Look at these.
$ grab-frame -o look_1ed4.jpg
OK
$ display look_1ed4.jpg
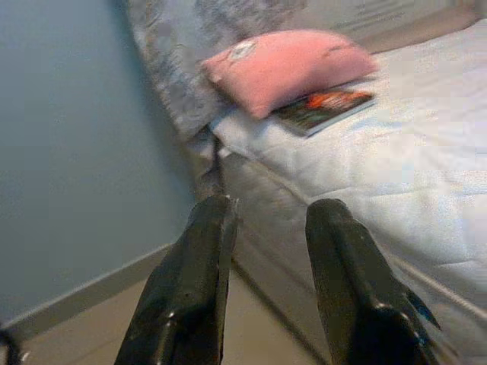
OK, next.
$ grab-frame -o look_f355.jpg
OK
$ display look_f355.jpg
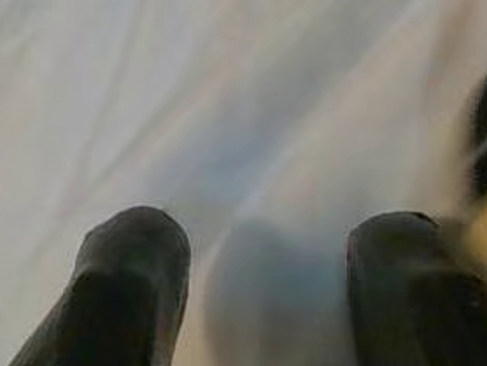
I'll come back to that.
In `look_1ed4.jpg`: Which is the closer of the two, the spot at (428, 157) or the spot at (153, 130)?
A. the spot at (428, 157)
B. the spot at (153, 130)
A
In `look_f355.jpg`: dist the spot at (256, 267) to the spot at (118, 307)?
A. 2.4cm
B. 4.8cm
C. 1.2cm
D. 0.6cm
B
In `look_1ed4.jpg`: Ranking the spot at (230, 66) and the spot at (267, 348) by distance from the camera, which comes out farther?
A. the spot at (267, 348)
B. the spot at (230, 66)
A
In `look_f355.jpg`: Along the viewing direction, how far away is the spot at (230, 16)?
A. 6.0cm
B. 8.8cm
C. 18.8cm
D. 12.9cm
D
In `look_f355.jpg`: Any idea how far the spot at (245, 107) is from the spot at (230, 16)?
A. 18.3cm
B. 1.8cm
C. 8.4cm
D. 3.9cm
B
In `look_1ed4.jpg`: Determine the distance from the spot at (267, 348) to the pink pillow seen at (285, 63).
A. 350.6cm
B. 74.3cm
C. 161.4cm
B
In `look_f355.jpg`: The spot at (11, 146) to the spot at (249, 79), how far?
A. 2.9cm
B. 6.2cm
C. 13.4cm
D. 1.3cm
B
